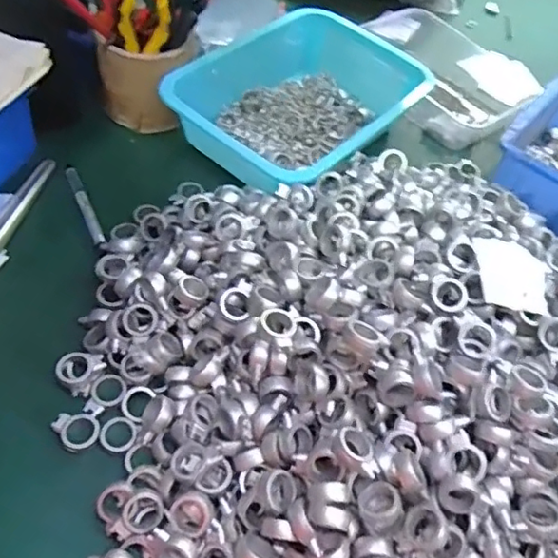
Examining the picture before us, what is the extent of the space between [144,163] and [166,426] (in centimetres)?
32.9

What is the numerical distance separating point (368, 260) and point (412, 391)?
0.349 feet

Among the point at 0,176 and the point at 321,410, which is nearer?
the point at 321,410

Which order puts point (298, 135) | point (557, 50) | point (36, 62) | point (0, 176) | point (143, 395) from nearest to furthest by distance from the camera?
point (143, 395) → point (36, 62) → point (0, 176) → point (298, 135) → point (557, 50)

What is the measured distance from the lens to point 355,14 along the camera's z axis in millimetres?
887

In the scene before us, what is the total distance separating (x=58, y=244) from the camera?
51.9cm

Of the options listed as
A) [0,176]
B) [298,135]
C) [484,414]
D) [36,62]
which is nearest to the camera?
[484,414]

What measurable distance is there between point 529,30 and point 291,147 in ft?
1.63

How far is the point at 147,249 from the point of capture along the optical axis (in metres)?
0.53

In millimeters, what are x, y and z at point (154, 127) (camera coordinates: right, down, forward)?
(-134, -163, 623)

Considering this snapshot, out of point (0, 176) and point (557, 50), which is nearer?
point (0, 176)

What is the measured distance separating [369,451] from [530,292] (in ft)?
0.56

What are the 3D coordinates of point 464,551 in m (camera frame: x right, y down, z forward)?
(0.116, 0.171, 0.361)

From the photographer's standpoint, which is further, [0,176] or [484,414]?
[0,176]

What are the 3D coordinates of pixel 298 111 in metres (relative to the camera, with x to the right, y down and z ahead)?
(0.022, -0.188, 0.645)

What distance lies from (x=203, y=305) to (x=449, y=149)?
0.39 m

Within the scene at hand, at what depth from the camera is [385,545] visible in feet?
1.20

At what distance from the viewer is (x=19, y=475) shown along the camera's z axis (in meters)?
0.41

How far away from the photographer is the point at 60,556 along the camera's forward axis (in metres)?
0.38

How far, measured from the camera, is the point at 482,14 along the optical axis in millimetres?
865

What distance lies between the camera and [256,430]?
0.39 m

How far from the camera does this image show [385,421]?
399 millimetres

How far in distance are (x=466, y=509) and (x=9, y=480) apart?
30.7 centimetres
